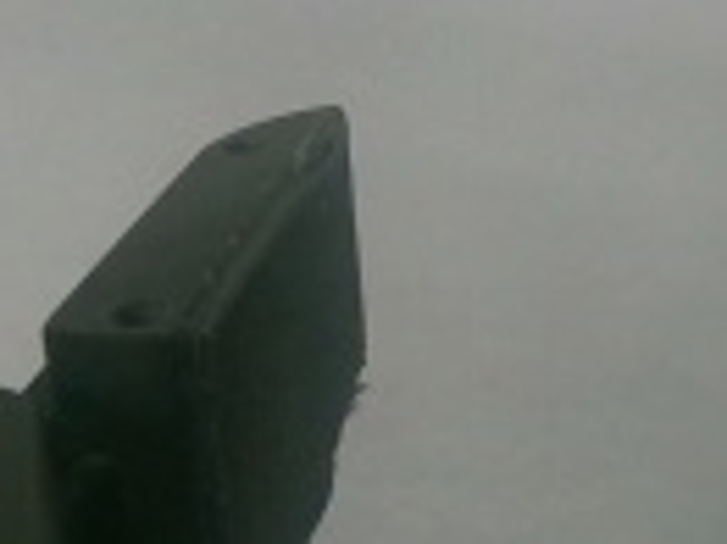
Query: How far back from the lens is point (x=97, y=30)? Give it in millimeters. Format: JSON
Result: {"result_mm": 188}
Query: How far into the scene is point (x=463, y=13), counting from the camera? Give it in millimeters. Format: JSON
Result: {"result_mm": 177}
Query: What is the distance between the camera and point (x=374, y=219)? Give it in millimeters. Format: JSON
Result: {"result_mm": 161}
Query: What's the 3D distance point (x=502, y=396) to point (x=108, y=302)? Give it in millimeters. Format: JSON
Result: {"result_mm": 74}
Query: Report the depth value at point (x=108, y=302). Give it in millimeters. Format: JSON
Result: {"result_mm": 78}
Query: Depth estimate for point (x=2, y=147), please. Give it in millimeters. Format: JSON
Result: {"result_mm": 179}
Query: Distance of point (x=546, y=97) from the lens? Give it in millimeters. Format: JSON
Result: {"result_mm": 166}
